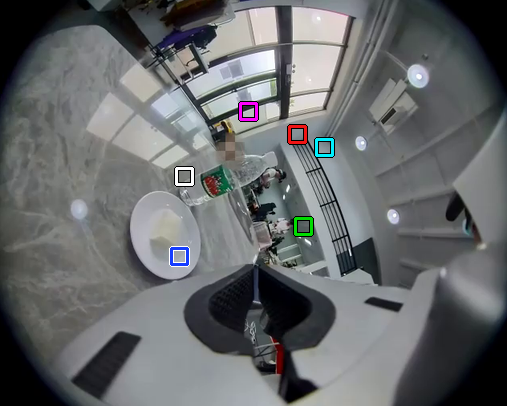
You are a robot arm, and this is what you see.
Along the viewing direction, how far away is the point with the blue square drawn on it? The depth is 0.20 m.
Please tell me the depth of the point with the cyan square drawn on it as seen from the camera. Roughly 4.77 m from the viewpoint.
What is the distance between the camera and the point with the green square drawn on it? Somewhere near 5.09 m.
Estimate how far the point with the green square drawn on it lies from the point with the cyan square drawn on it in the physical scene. Approximately 3.70 m.
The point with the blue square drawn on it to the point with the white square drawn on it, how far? It's about 0.21 m.
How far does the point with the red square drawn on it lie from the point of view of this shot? About 4.62 m from the camera.
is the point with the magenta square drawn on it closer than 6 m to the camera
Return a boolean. True
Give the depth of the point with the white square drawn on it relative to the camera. I'd estimate 0.31 m.
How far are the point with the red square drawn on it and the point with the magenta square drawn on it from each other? approx 2.40 m
